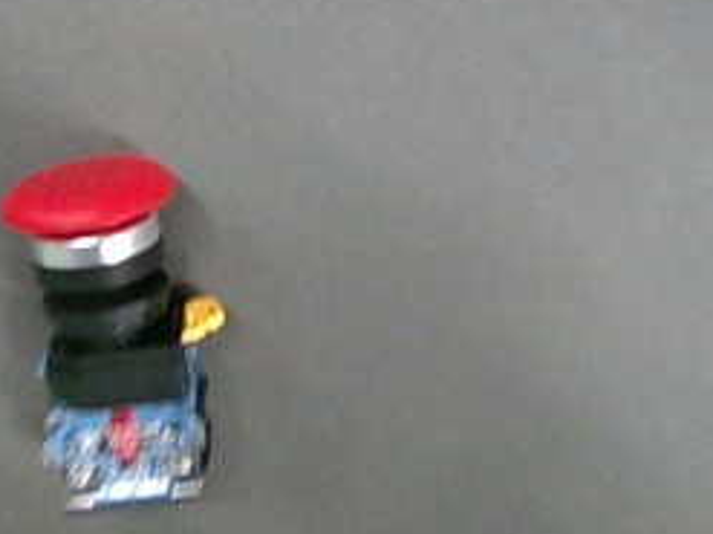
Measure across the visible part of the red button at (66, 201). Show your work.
Real span ~ 3.9 cm
Opposite edges: (0, 212), (177, 183)
Span in the image = sqrt((177 - 0)**2 + (212 - 183)**2) = 179 px
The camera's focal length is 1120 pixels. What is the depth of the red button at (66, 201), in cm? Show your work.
Distance from the camera = focal length * real span / span in the image = 1120 * 3.9 / 179 = 24.4 cm
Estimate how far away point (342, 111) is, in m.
0.257
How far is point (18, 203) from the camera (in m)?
0.242
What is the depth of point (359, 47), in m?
0.254
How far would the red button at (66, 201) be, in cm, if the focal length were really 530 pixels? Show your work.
Distance from the camera = focal length * real span / span in the image = 530 * 3.9 / 179 = 11.5 cm
